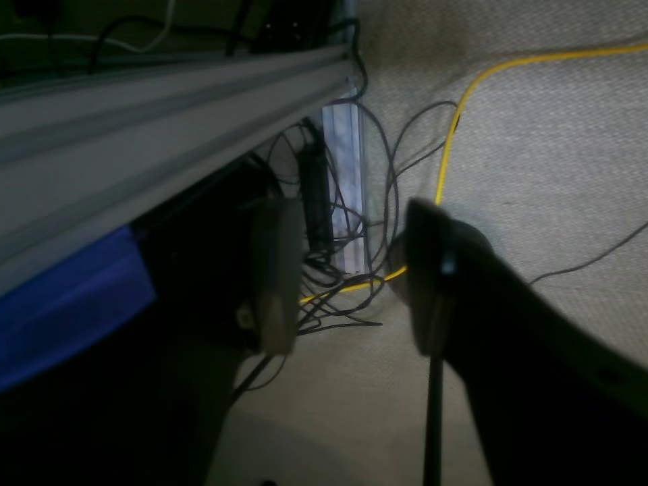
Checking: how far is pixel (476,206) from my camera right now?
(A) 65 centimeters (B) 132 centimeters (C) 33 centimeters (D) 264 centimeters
(A)
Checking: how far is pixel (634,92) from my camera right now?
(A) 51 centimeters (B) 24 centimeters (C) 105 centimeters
(A)
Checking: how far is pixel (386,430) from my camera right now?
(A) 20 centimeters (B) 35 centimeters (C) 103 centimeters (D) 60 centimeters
(C)
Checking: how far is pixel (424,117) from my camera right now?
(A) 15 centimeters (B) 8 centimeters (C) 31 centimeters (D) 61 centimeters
(D)
